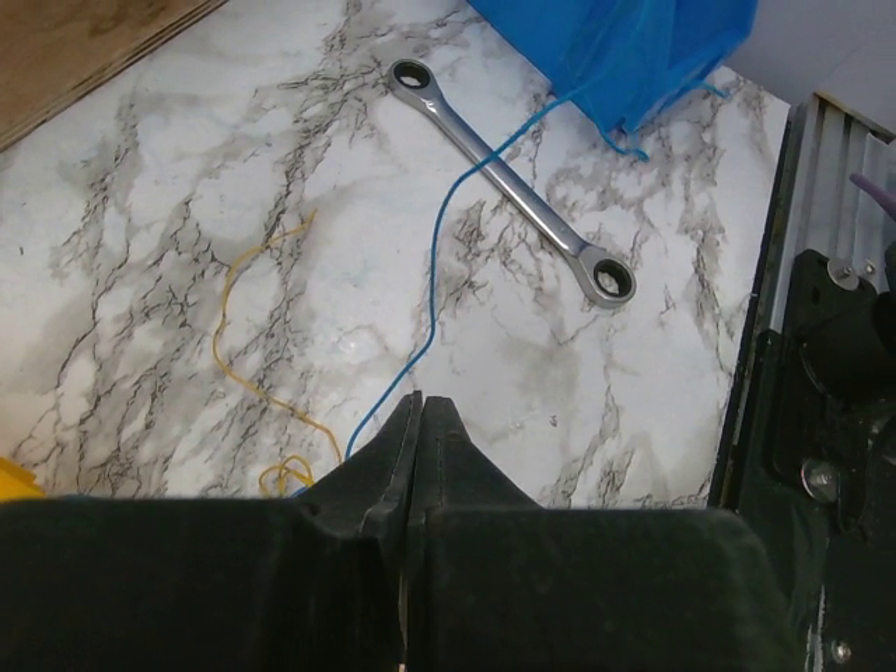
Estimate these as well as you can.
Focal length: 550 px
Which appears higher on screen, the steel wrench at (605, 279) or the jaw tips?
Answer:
In the image, the steel wrench at (605, 279) appears higher than the jaw tips.
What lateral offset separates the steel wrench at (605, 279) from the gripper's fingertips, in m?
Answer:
Probably 0.111 m to the right.
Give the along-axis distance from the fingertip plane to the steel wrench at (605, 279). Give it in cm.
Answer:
Approx. 19.1 cm.
